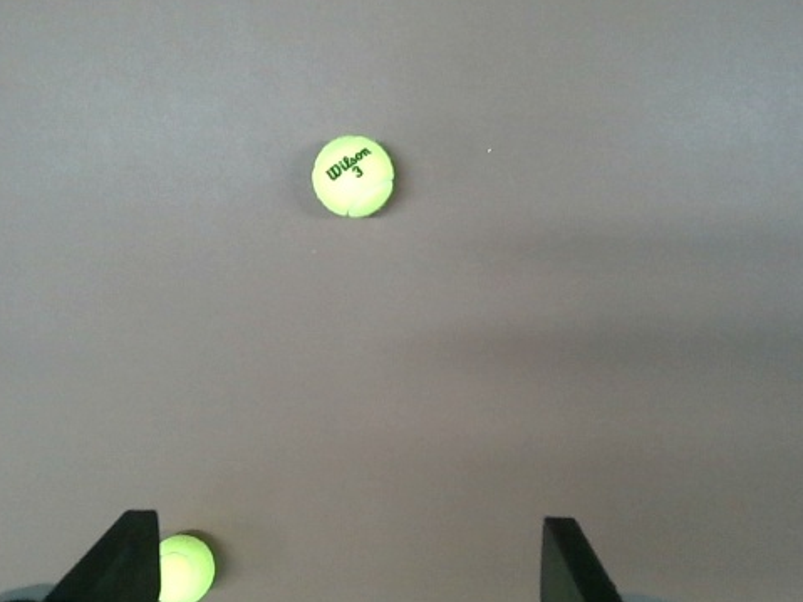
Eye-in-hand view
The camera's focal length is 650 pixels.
### What distance along the pointing axis separates the jaws from the ball at (351, 170) (cm)? Number only.
37.8

### Wrist camera view: which way, up or down, to aim the gripper at the ball at (351, 170)?
up

